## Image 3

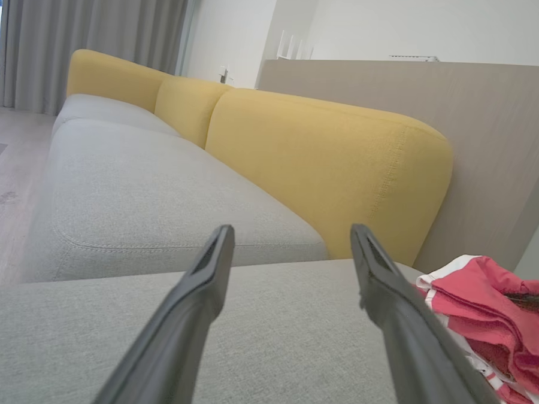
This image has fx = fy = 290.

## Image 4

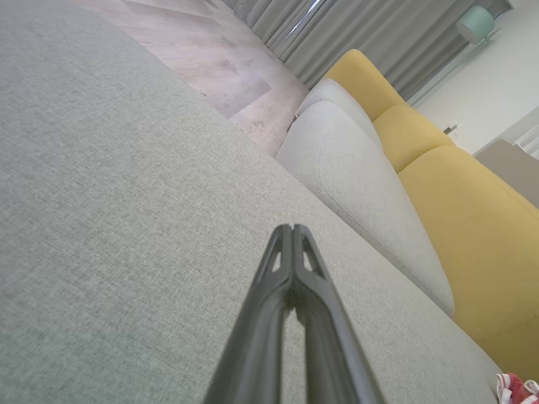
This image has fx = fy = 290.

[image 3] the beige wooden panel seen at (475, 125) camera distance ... 0.77 m
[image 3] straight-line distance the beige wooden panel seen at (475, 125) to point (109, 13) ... 3.34 m
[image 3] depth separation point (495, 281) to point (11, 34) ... 2.26 m
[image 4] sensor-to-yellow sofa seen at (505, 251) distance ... 0.79 m
